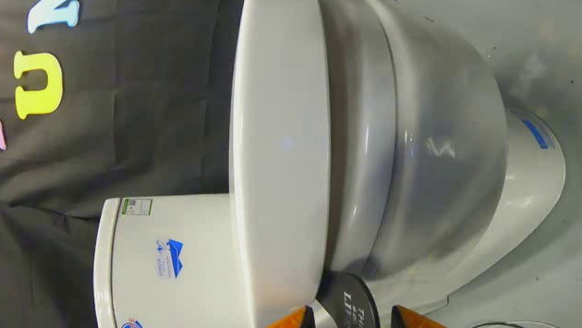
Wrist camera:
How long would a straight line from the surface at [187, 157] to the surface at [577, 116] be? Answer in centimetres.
116.6 centimetres

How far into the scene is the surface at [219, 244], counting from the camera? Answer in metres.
0.493 metres

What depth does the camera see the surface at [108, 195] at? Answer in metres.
1.152 metres

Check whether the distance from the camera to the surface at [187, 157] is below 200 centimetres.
Yes

